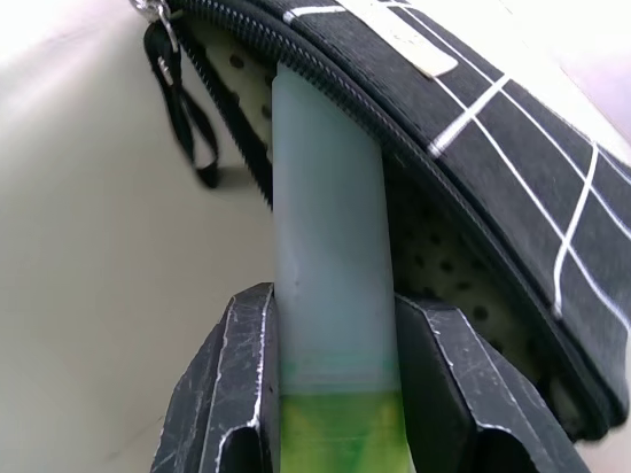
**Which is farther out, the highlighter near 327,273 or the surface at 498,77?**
The surface at 498,77 lies farther out.

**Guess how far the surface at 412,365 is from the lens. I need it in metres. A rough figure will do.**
Approximately 0.08 metres.

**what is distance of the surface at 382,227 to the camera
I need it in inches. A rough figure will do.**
It's 4 inches away.

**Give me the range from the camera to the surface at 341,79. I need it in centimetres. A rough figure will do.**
It's about 9 centimetres away.

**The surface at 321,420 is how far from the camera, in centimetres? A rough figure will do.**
8 centimetres or so.

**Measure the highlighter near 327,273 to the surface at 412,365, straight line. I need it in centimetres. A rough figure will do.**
roughly 2 centimetres

